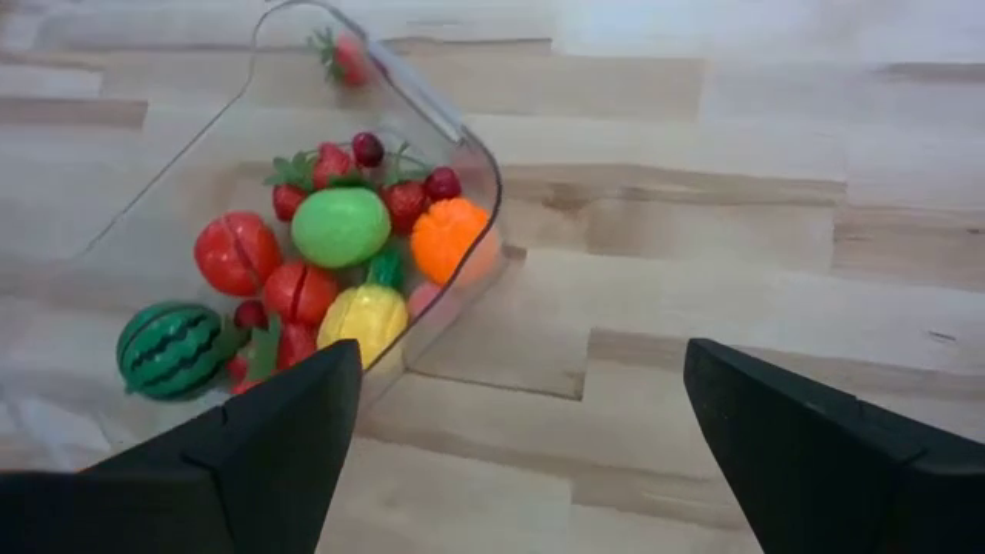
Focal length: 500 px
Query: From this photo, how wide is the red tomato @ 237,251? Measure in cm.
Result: About 4.8 centimetres.
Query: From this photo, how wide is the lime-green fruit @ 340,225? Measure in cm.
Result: About 5.7 centimetres.
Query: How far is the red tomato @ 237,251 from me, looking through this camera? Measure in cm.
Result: Maybe 30.0 centimetres.
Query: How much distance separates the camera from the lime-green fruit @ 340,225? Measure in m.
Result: Approximately 0.279 metres.
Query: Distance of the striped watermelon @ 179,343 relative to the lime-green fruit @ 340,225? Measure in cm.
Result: Around 12.0 centimetres.
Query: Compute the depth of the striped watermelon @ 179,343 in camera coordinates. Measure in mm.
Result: Approximately 291 millimetres.
